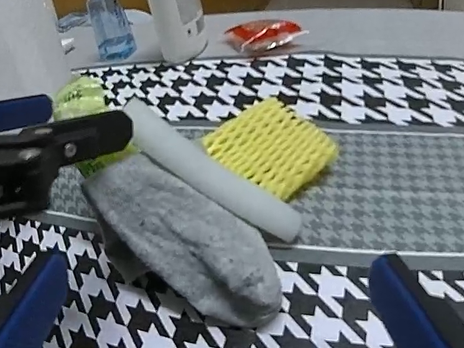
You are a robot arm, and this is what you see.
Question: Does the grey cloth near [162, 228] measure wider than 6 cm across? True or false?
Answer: False

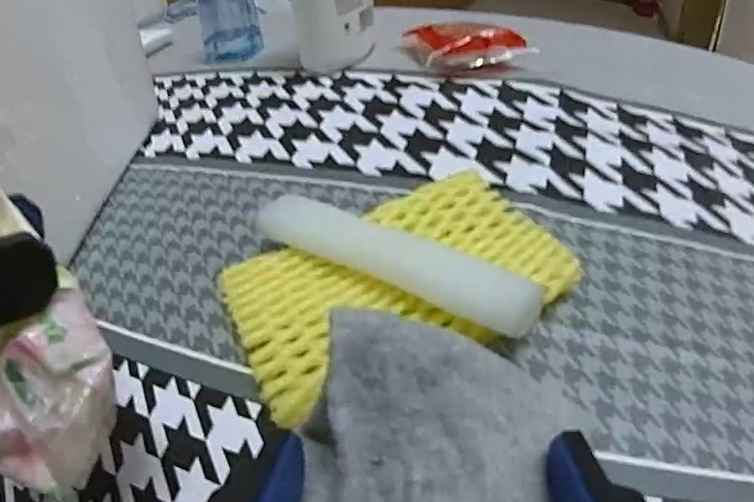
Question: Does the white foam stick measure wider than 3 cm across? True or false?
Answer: False

